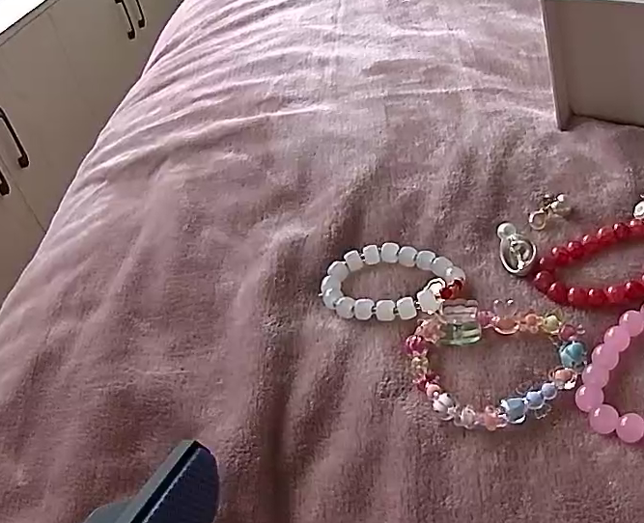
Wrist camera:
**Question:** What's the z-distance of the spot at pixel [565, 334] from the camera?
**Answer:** about 0.247 m

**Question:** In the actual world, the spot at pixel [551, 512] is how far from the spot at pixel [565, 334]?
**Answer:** about 0.086 m

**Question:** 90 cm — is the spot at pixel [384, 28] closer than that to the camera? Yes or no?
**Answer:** yes

